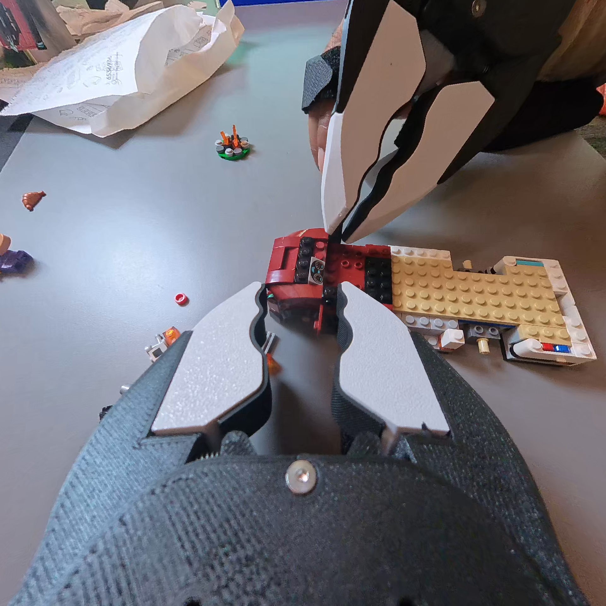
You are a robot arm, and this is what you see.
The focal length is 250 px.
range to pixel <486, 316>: 0.145 m
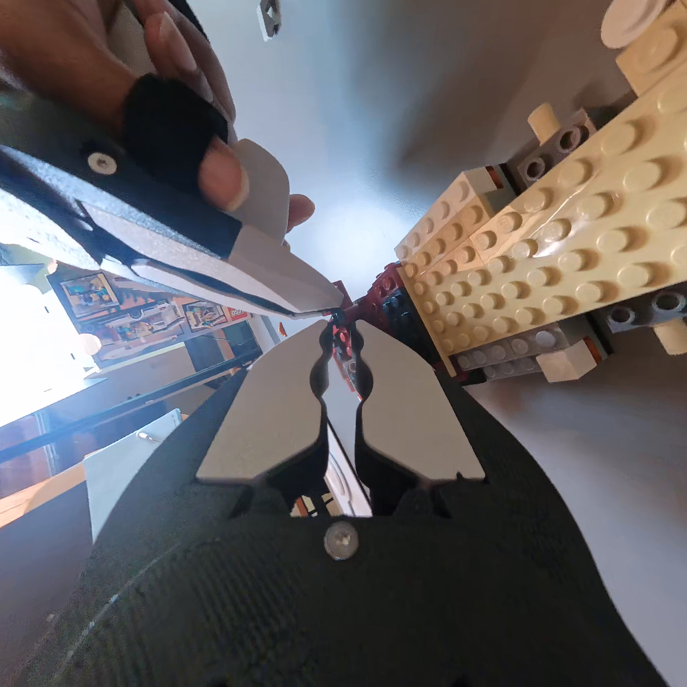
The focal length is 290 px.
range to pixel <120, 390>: 3.862 m
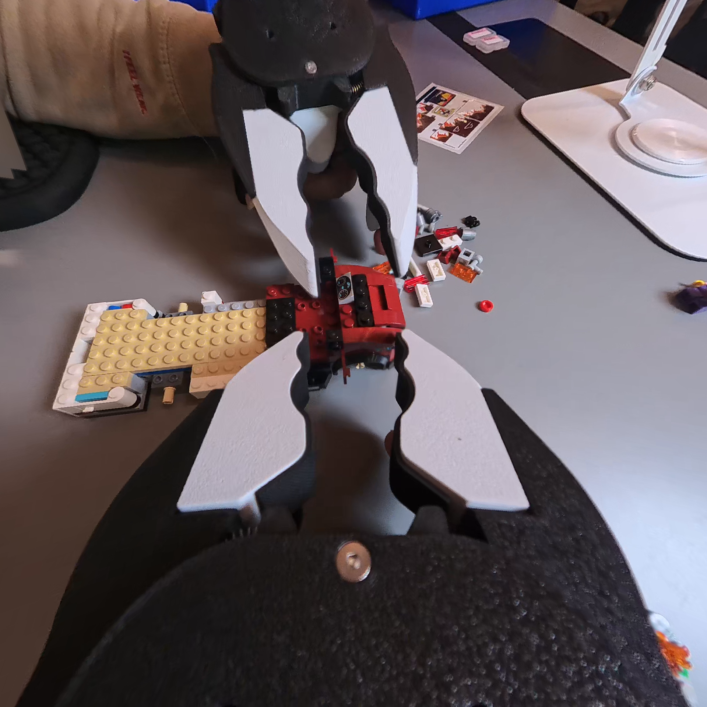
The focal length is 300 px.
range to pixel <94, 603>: 0.048 m
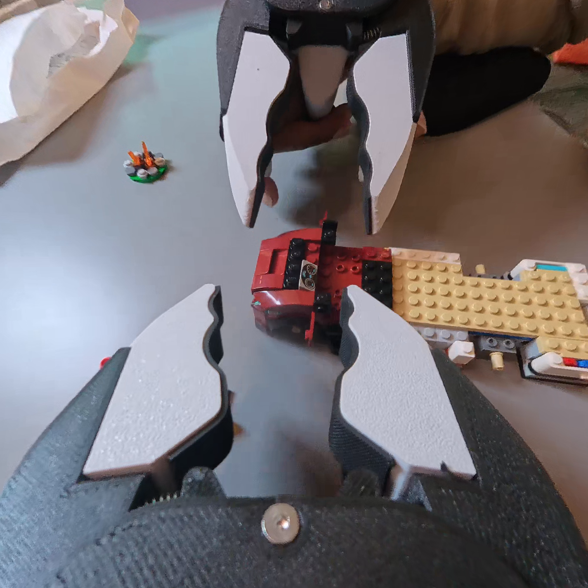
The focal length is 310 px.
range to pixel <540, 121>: 0.286 m
